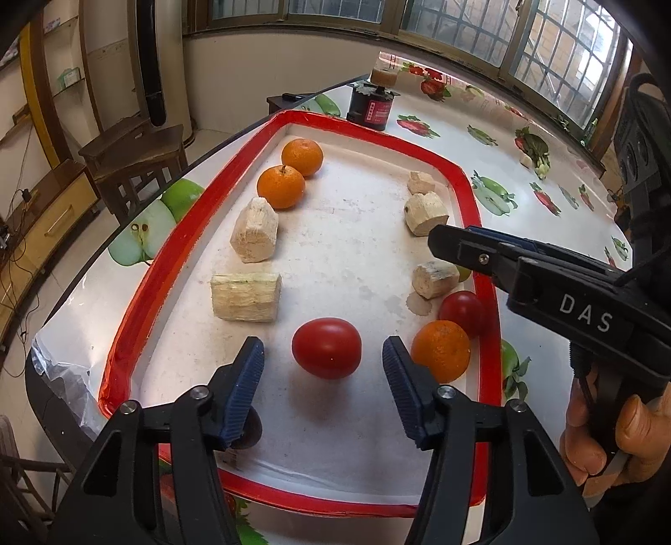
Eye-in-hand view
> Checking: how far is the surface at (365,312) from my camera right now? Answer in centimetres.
15.8
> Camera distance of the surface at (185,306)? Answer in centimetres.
14.1
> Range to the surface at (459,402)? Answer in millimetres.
68
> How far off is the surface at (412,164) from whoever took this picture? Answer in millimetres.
251
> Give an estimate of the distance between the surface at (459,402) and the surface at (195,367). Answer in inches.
5.0
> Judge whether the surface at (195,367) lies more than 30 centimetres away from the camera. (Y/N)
N
